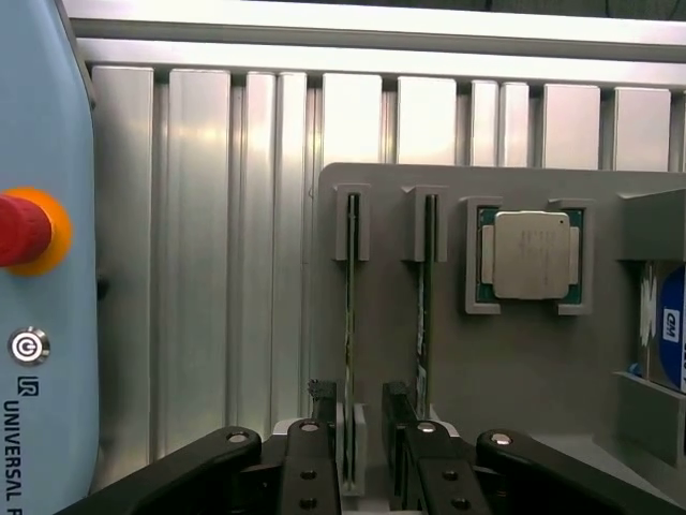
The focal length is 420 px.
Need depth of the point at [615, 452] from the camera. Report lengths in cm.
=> The point at [615, 452] sits about 22.5cm away.
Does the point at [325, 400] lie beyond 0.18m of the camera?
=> Nope.
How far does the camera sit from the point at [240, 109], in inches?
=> I'd estimate 8.9in.
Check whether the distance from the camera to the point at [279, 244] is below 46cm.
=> Yep.
